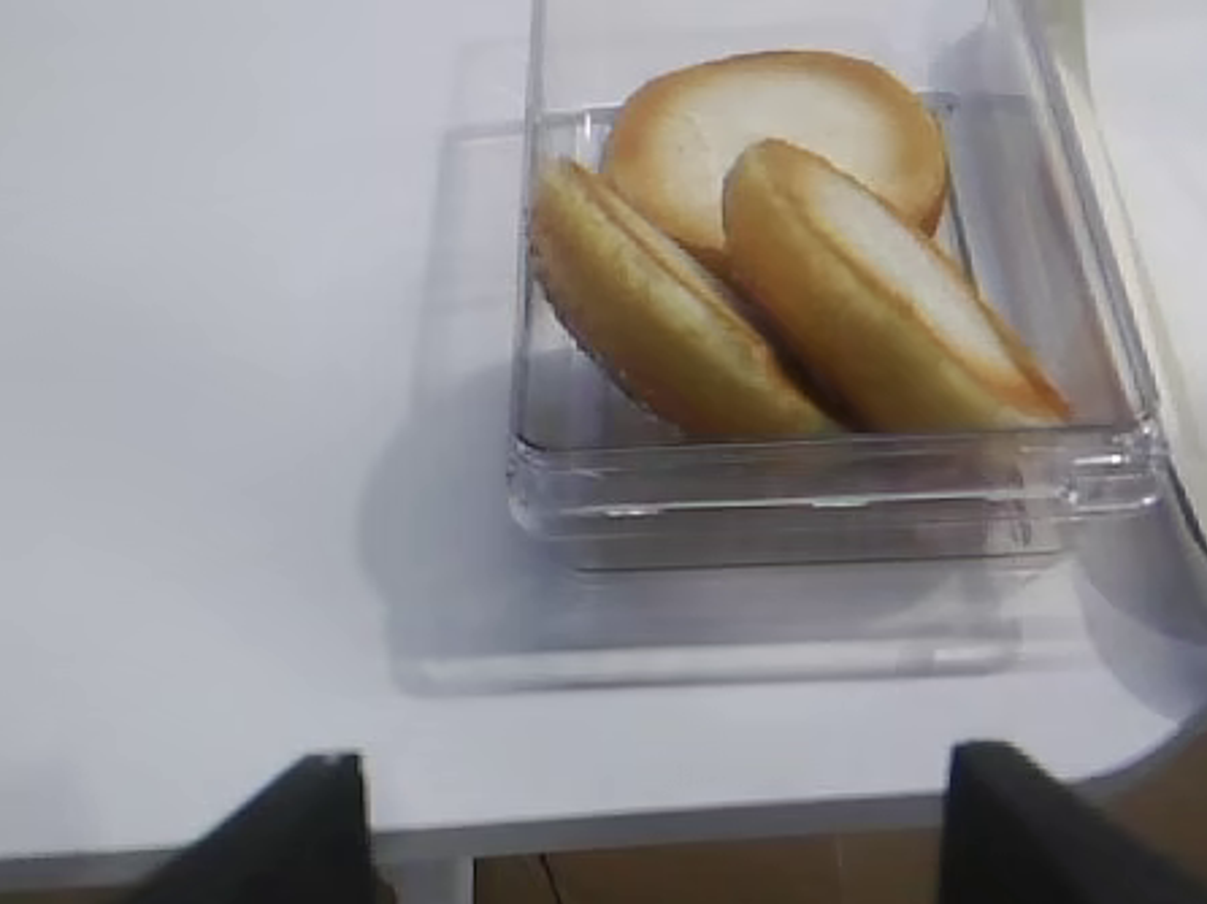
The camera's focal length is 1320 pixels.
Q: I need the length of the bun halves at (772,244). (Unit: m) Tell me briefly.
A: The maximum extent of the bun halves at (772,244) is roughly 0.080 m.
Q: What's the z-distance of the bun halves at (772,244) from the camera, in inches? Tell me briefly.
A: The range from the camera to the bun halves at (772,244) is 11.3 in.
